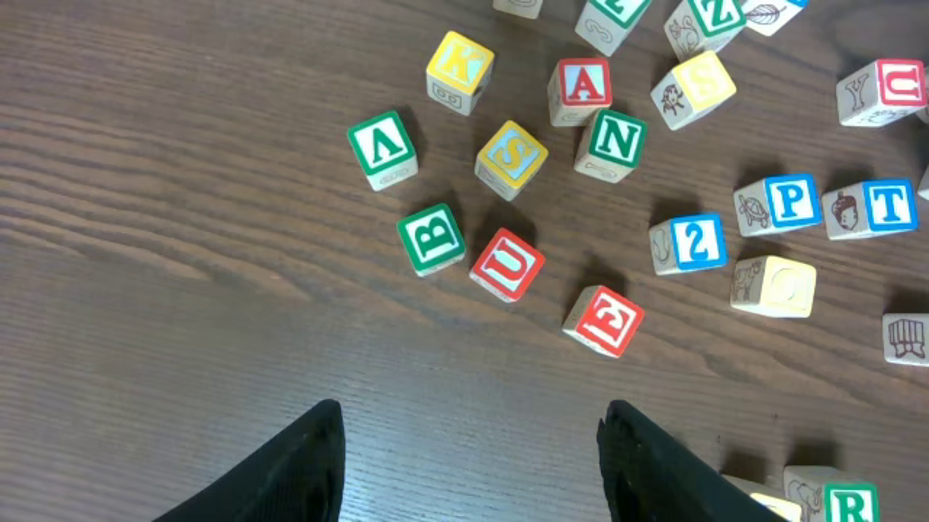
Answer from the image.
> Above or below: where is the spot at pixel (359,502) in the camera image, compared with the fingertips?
below
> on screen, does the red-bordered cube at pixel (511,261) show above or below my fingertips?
above
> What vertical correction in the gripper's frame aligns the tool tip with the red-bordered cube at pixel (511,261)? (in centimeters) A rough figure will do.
down by 4 cm
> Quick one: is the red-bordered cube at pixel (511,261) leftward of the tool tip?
no
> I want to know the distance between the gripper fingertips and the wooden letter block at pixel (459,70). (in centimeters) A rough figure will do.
22 cm
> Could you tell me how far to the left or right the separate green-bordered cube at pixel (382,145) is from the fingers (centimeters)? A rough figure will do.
left by 5 cm
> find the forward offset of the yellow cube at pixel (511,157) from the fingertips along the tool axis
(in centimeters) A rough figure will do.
19 cm
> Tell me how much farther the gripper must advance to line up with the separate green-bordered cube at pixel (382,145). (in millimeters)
192 mm
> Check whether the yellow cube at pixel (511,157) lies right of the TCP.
yes
